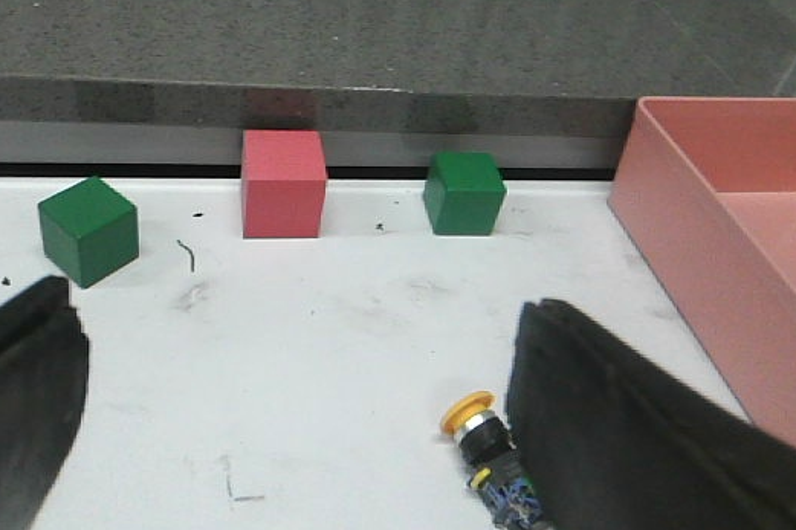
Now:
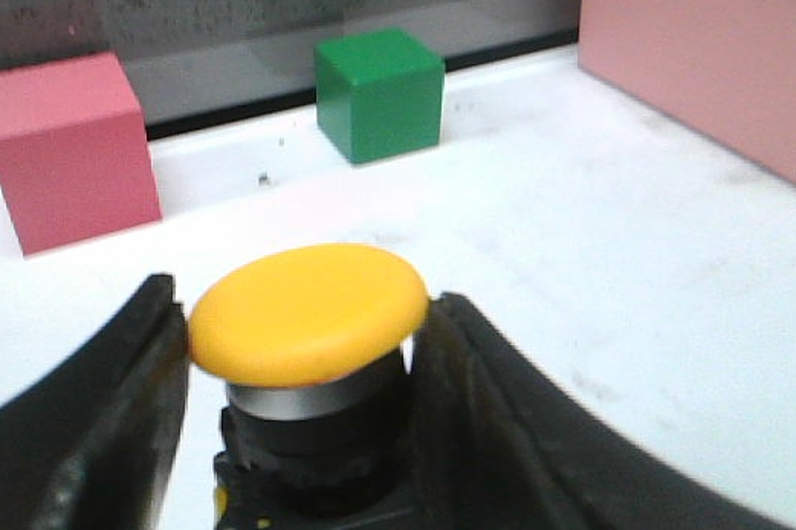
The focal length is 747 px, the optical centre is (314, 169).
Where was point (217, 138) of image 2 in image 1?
[359, 186]
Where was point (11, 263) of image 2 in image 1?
[235, 239]
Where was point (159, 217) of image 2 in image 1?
[316, 236]
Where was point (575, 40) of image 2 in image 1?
[611, 180]
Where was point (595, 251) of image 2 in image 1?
hidden
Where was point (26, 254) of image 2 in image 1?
[244, 237]
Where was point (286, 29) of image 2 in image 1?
[420, 135]
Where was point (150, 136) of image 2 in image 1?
hidden
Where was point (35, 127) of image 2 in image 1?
[272, 180]
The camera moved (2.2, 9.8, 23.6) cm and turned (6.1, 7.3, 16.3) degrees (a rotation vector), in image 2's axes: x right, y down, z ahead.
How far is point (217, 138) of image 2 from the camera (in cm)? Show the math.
In image 1: (359, 186)
Lens distortion: small
Without the rotation = (359, 186) rotated by (-6.1, -7.3, -16.3) degrees = (279, 265)
Shift in y = 265 − 138 = 127 px
Pixels from centre = 265 − 169 = 96 px
Depth = (focal length × move down − pixels from centre × move ahead) ÷ shift = (747 × 9.8 − 96 × 23.6) ÷ 127 = (7320.6 − 2265.6) ÷ 127 = 5055 ÷ 127 = 39.8 cm
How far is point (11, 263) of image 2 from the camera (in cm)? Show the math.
In image 1: (235, 239)
Lens distortion: small
Without the rotation = (235, 239) rotated by (-6.1, -7.3, -16.3) degrees = (171, 356)
Shift in x = 171 − 11 = 160 px
Pixels from centre = 171 − 314 = -143 px
Depth = (focal length × move right − pixels from centre × move ahead) ÷ shift = (747 × 2.2 − (-143) × 23.6) ÷ 160 = (1643.4 − (-3374.8)) ÷ 160 = 5018.2 ÷ 160 = 31.4 cm
